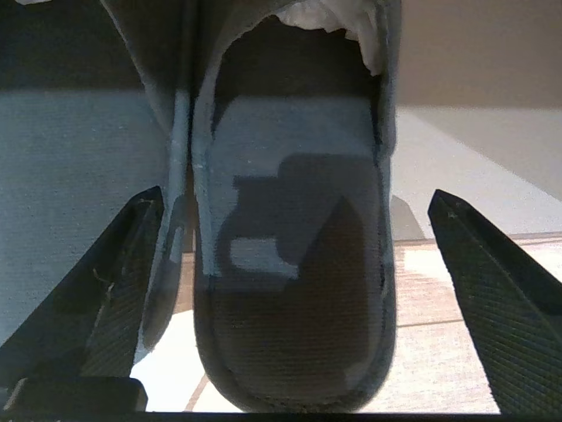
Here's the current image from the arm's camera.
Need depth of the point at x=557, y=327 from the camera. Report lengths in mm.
73 millimeters
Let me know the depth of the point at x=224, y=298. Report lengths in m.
0.129 meters
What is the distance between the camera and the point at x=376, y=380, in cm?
13.3 centimeters
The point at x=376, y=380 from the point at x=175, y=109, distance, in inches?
5.2 inches
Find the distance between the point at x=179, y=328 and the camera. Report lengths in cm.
22.1 centimeters
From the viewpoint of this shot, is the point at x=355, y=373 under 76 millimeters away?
no
